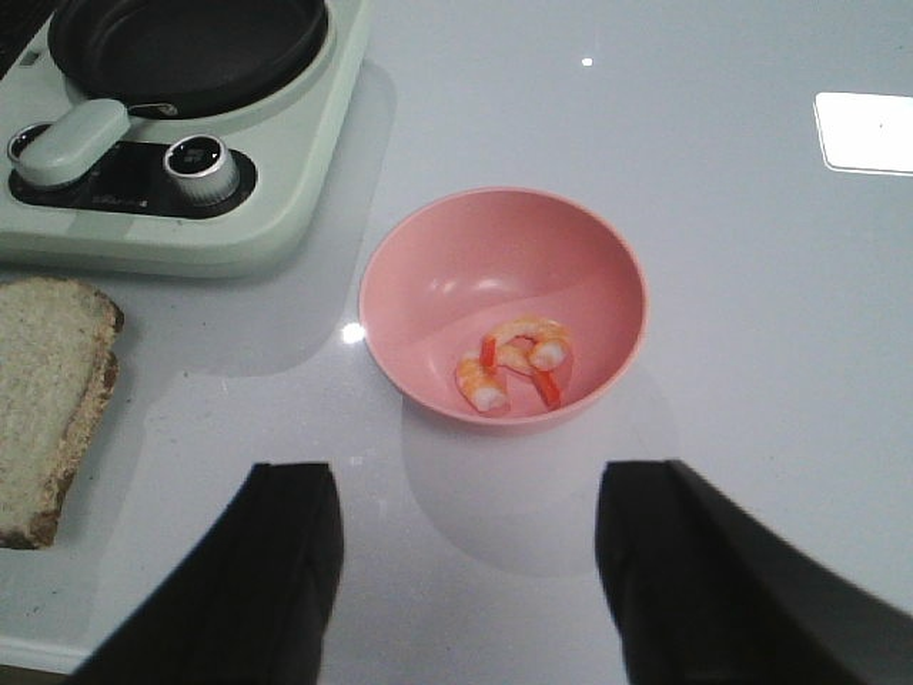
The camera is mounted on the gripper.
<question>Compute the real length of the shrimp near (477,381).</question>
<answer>3.0 cm.</answer>
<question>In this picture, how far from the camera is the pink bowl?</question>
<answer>37.3 cm.</answer>
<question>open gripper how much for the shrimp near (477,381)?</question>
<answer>1.8 cm.</answer>
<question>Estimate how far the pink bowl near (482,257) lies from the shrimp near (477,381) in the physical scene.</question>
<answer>6.8 cm.</answer>
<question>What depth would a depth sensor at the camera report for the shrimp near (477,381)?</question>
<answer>35.2 cm.</answer>
